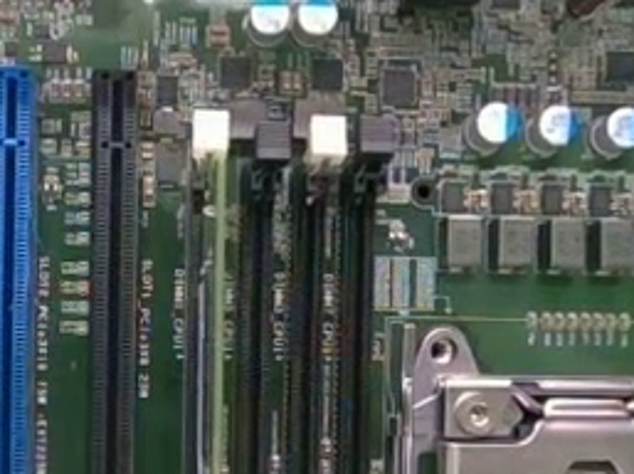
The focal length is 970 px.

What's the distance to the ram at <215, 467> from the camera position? About 191 millimeters.
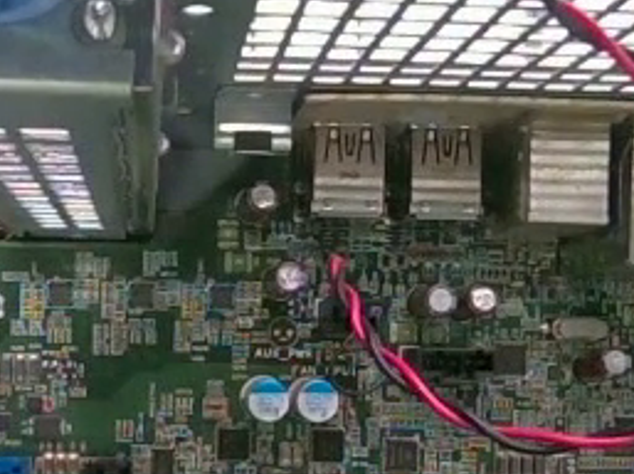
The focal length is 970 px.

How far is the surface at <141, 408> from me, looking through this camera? About 188 millimeters.
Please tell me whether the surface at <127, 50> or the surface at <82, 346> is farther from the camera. The surface at <82, 346>.
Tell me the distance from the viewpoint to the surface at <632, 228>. About 178 millimeters.
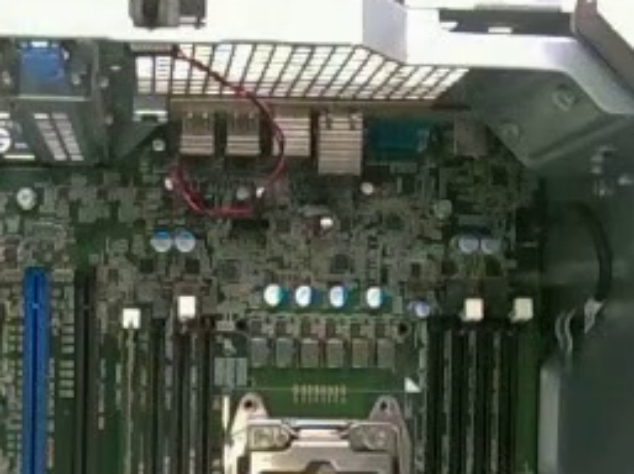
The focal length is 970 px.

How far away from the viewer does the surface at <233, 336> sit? About 400 millimeters.
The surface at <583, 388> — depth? About 389 millimeters.
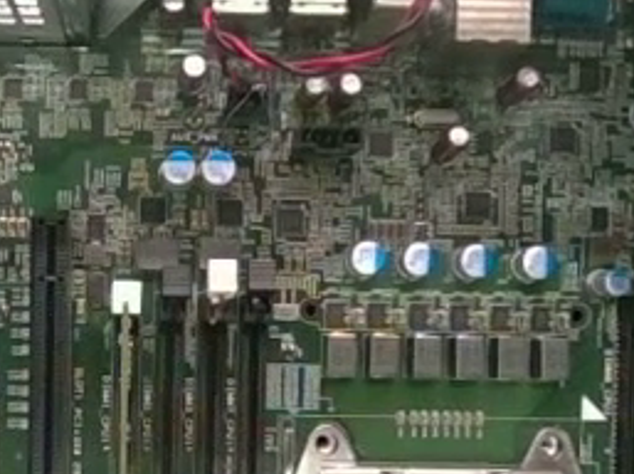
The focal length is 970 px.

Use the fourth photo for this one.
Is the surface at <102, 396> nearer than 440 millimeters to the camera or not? Yes.
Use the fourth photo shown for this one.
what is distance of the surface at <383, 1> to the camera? About 224 millimeters.
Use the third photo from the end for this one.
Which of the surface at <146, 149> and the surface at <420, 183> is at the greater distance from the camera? The surface at <420, 183>.
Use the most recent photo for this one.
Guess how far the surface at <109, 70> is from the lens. About 241 millimeters.
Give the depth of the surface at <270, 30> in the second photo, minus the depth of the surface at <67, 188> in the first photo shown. -60 millimeters.
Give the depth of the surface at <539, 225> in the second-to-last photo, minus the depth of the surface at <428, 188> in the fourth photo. 177 millimeters.
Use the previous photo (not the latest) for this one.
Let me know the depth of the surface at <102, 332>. About 390 millimeters.
